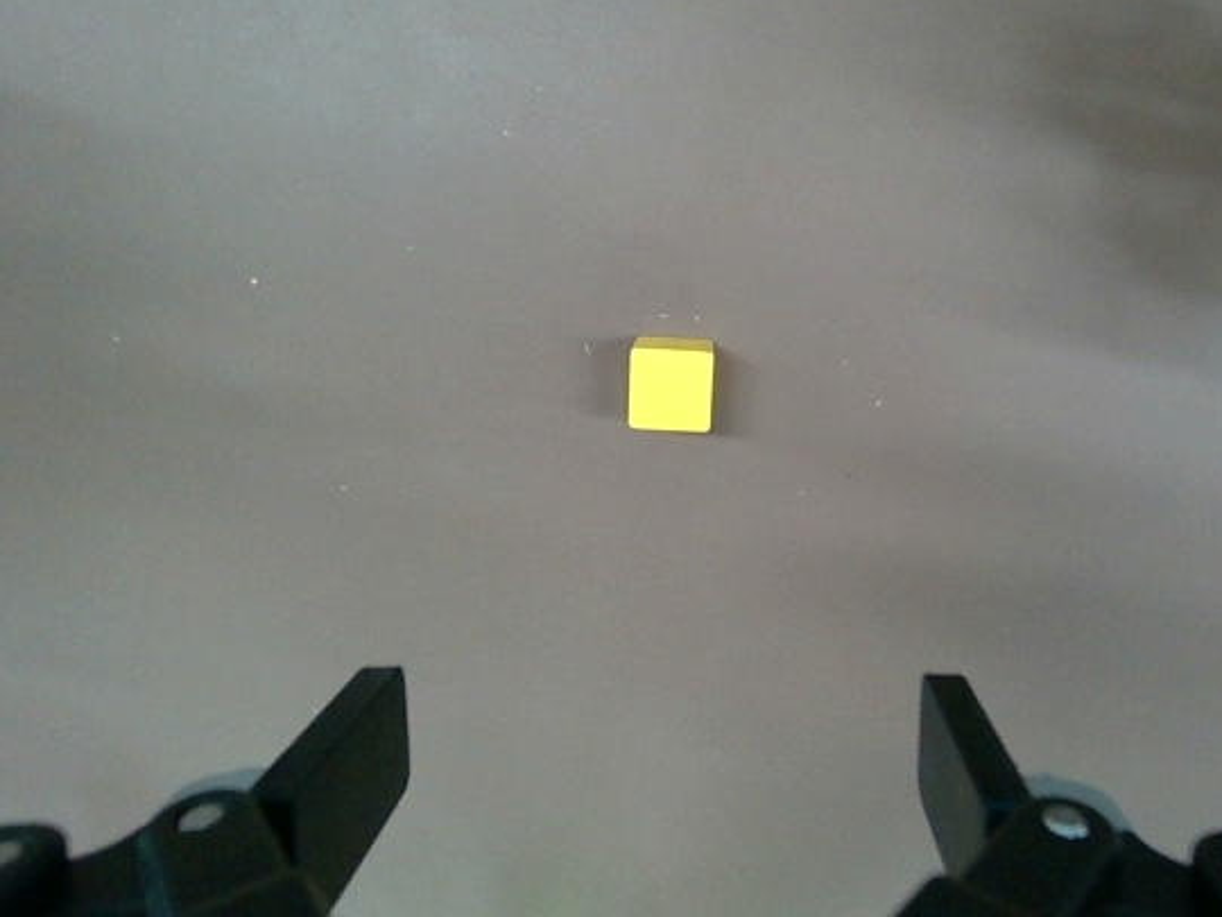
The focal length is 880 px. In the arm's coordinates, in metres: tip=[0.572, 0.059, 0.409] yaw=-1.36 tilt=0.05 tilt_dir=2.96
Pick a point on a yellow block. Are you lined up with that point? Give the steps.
Yellow block: pixel (670, 372)
Going straight down, the gripper lands at: (719, 365)
Offset right in the image ≈ -0.027 m
Offset up in the image ≈ 0.004 m
Image right, in the arm's axes = (cos(yaw), sin(yaw)) = (cos(-1.36), sin(-1.36)) = (0.209, -0.978)
Image up, in the arm's axes = (-sin(yaw), cos(yaw)) = (0.978, 0.209)
Move = offset right × image right + offset up × image up = -0.027 × (0.209, -0.978) + 0.004 × (0.978, 0.209) = (-0.002, 0.027) m
Target = tip + move = (0.572, 0.059) + (-0.002, 0.027) = (0.570, 0.086) m
Distance to move = √((-0.002)² + 0.027²) = 0.027 m
Lined up (within 0.02 m)? 0.027 ≥ 0.02, so no
